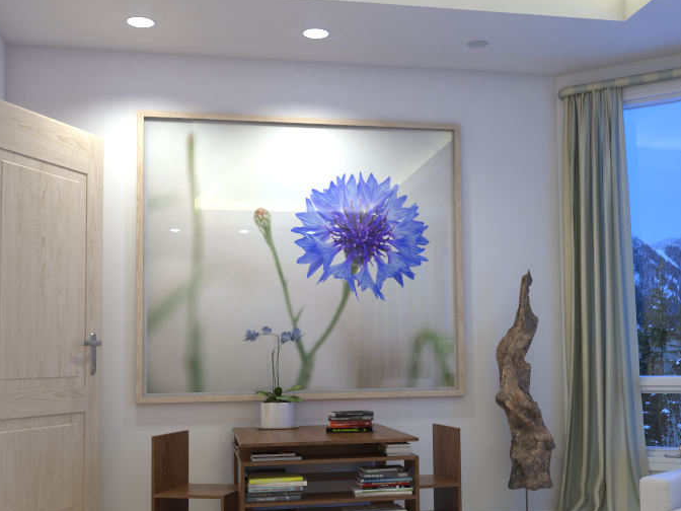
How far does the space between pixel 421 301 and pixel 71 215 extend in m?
1.79

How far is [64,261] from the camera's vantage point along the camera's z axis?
13.5 ft

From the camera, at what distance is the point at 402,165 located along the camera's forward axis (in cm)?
481

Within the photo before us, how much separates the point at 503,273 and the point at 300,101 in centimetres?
142

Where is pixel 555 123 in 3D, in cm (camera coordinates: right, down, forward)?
(120, -74, 498)

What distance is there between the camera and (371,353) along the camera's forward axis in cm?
466

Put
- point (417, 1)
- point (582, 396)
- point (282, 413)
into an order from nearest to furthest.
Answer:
point (417, 1)
point (282, 413)
point (582, 396)

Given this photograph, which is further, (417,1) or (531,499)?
(531,499)

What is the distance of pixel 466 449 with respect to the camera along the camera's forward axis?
469 centimetres

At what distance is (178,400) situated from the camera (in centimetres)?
447

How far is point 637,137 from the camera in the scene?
4795 millimetres

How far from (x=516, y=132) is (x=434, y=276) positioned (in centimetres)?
94

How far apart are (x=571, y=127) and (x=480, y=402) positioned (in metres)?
1.58

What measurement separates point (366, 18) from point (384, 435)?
1.90 meters

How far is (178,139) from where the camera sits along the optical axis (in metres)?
4.64

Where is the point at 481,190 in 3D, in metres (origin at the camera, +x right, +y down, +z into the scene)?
(0.77, -0.36, 4.87)

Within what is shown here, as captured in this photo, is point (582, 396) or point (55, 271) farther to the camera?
point (582, 396)

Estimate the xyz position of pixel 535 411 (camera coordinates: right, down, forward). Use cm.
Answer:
(99, 79, 448)

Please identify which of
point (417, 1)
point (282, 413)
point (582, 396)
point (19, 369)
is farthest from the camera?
point (582, 396)

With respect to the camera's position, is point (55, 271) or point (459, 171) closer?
point (55, 271)

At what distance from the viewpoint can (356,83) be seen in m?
4.83

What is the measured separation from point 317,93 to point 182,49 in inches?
28.2

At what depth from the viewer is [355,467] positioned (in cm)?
459
